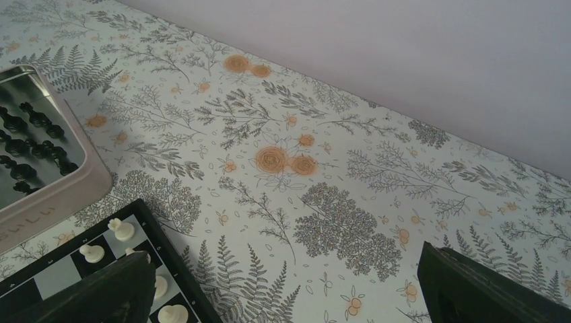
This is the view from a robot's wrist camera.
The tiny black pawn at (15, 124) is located 427 mm from the end effector's fingertips.
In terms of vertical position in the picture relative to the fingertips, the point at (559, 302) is further down.
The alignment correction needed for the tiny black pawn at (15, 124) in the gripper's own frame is 340 mm left and 34 mm down.
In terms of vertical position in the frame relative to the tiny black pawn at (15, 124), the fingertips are further down.
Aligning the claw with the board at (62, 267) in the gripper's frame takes 215 mm left and 130 mm down.
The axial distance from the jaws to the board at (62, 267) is 123 mm.
